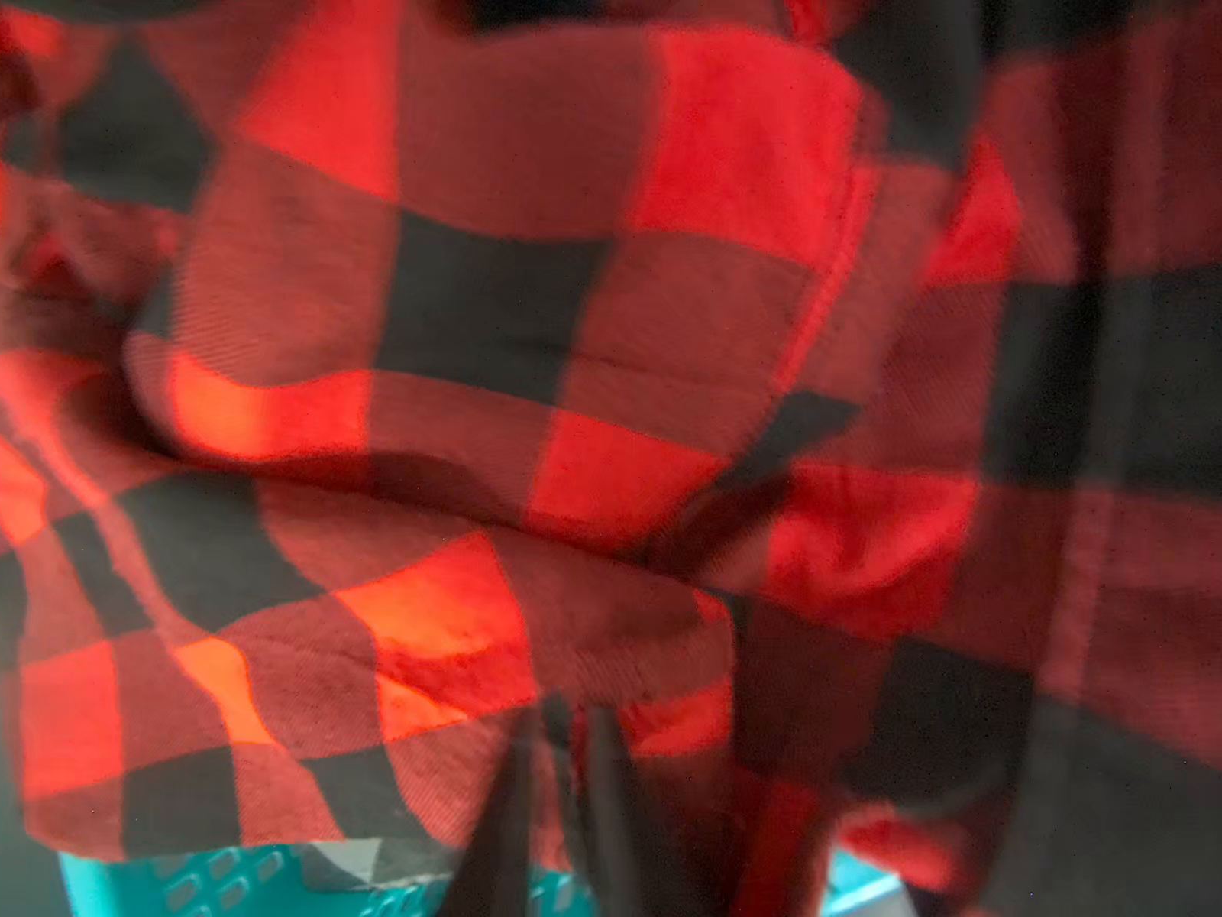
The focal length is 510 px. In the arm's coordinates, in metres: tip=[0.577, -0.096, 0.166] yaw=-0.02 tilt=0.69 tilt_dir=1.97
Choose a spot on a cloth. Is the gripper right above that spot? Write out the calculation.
Cloth: at (684, 364)
Where the gripper would land: (540, 739)
Offset right in the picture ≈ 0.028 m
Offset up in the picture ≈ 0.065 m
Picture right, in the arm's axes = (cos(yaw), sin(yaw)) = (cos(-0.02), sin(-0.02)) = (1.000, -0.020)
Picture up, in the arm's axes = (-sin(yaw), cos(yaw)) = (0.020, 1.000)
Move = offset right × picture right + offset up × picture up = 0.028 × (1.000, -0.020) + 0.065 × (0.020, 1.000) = (0.029, 0.064) m
Target = tip + move = (0.577, -0.096) + (0.029, 0.064) = (0.606, -0.032) m
Distance to move = √(0.029² + 0.064²) = 0.070 m
Lined up (within 0.02 m)? 0.070 ≥ 0.02, so no
